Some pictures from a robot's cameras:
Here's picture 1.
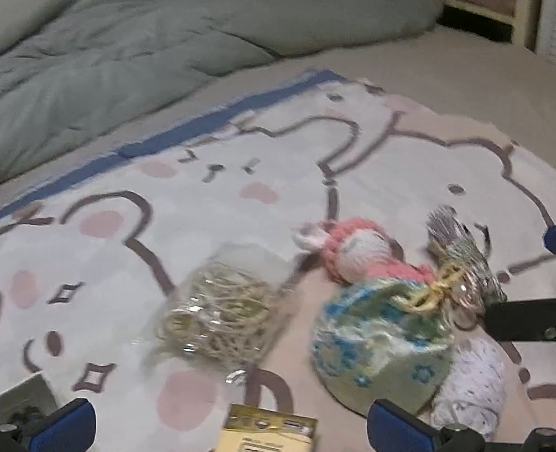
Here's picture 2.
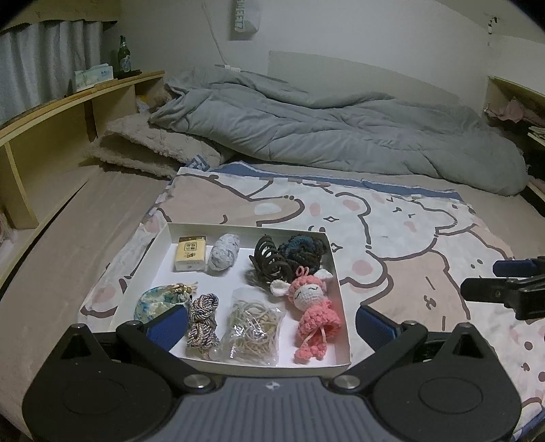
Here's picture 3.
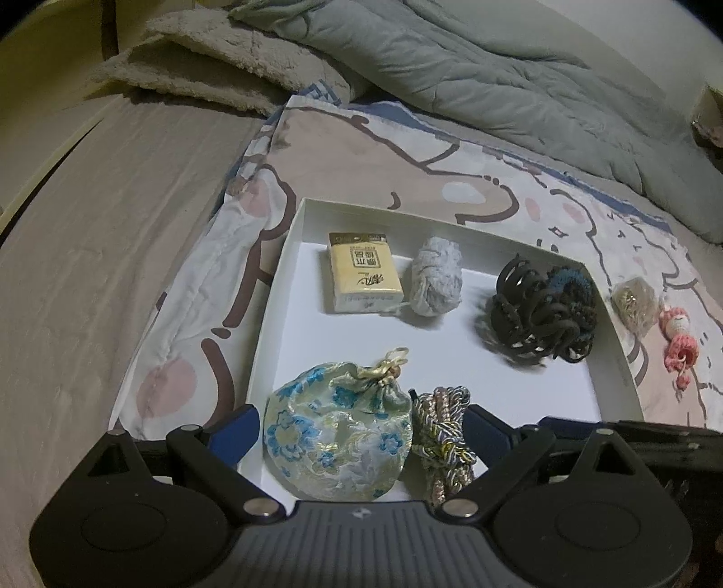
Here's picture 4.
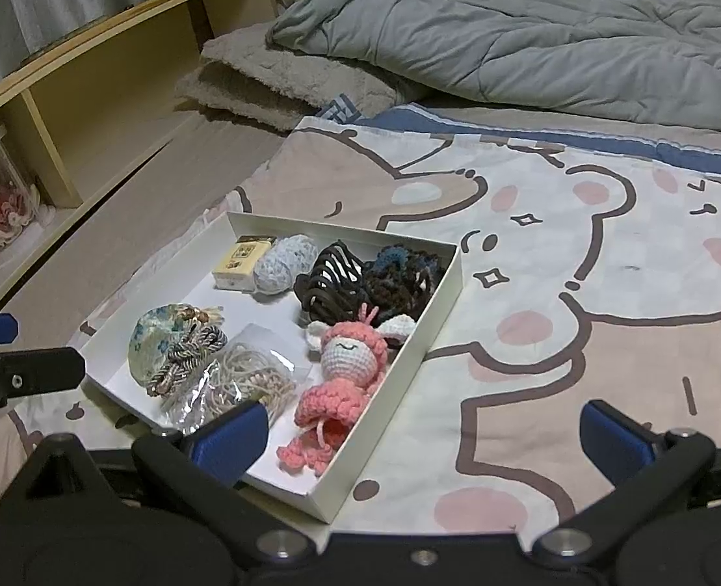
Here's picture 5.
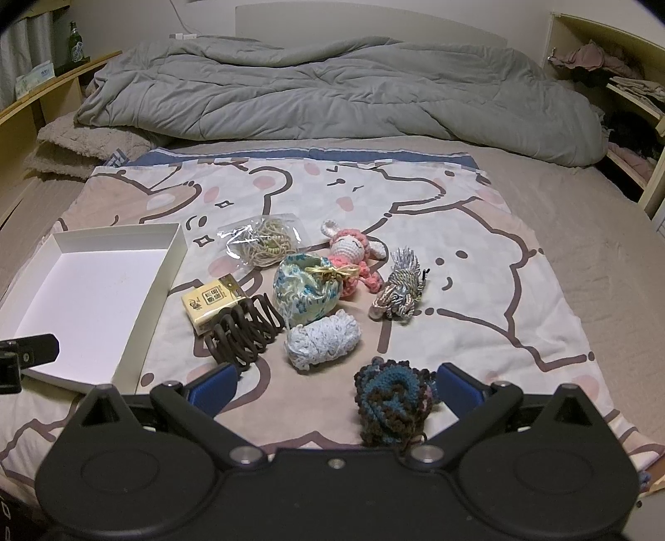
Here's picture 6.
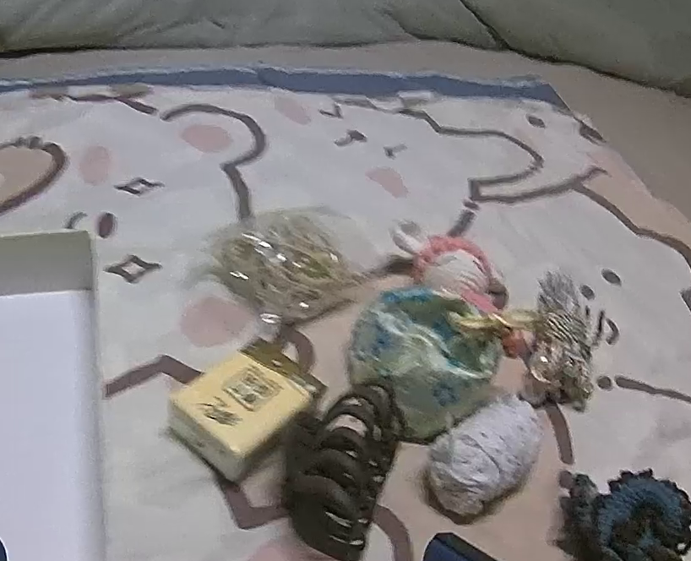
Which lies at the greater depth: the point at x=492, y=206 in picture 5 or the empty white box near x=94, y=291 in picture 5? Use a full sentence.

When the point at x=492, y=206 in picture 5 and the empty white box near x=94, y=291 in picture 5 are compared by camera distance, the farther is the point at x=492, y=206 in picture 5.

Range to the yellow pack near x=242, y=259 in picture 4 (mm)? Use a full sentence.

The yellow pack near x=242, y=259 in picture 4 has a depth from the camera of 539 millimeters.

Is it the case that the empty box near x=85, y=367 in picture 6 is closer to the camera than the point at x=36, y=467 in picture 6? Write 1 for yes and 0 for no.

0

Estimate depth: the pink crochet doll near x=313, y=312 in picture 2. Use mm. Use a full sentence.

Along the camera's viewing axis, the pink crochet doll near x=313, y=312 in picture 2 is 337 millimeters out.

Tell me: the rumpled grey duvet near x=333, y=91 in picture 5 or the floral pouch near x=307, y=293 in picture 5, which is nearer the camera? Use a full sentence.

Checking the rumpled grey duvet near x=333, y=91 in picture 5 against the floral pouch near x=307, y=293 in picture 5, the one with less depth is the floral pouch.

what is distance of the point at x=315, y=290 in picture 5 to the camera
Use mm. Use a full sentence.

The point at x=315, y=290 in picture 5 has a depth from the camera of 346 millimeters.

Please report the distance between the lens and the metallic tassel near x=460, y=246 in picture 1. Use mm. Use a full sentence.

The picture puts the metallic tassel near x=460, y=246 in picture 1 at a depth of 321 millimeters.

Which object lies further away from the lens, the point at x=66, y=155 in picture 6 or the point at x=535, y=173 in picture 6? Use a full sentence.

Of the two, the point at x=66, y=155 in picture 6 and the point at x=535, y=173 in picture 6, the farther is the point at x=535, y=173 in picture 6.

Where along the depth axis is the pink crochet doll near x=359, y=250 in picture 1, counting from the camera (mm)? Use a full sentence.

The z-distance from the camera to the pink crochet doll near x=359, y=250 in picture 1 is 312 millimeters.

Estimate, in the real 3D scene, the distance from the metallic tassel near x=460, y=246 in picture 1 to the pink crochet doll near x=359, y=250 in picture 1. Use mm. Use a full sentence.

Between the metallic tassel near x=460, y=246 in picture 1 and the pink crochet doll near x=359, y=250 in picture 1, the distance is 90 millimeters.

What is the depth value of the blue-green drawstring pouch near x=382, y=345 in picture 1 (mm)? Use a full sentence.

Along the camera's viewing axis, the blue-green drawstring pouch near x=382, y=345 in picture 1 is 237 millimeters out.

